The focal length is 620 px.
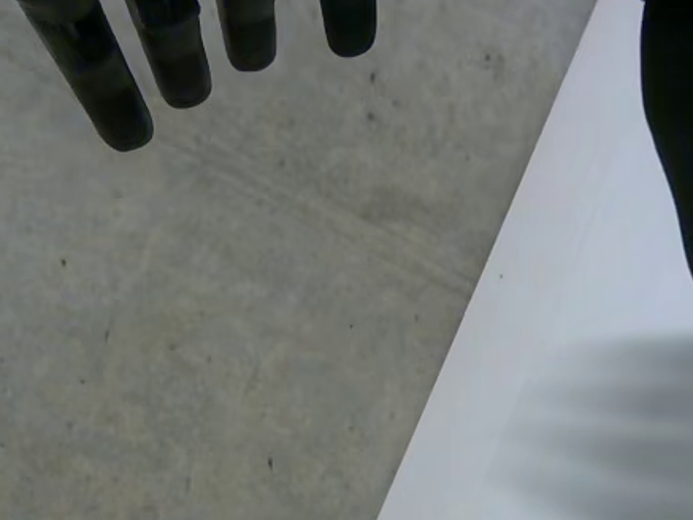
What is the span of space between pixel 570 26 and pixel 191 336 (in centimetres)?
47.6

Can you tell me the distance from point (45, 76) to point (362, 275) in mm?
307

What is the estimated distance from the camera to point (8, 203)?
0.494 m

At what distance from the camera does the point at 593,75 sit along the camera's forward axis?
1.736 ft

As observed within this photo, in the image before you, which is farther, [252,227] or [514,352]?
[252,227]

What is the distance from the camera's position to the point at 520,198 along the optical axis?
0.555 meters

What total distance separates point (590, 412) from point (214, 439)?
30.9cm

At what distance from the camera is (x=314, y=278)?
20.93 inches

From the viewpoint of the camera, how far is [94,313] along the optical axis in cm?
49.3

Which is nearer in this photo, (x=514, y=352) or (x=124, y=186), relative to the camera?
(x=514, y=352)

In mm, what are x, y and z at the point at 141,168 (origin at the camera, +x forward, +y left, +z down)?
(519, 168, -75)

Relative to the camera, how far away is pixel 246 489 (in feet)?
1.615

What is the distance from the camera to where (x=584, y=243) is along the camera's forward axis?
1.250 feet

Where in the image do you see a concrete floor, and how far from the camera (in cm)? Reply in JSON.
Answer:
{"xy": [95, 371], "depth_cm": 48.6}

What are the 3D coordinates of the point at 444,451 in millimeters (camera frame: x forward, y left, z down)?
(441, -71, 137)

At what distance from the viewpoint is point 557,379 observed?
0.334 m

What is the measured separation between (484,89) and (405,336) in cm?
24.9

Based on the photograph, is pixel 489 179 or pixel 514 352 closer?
pixel 514 352
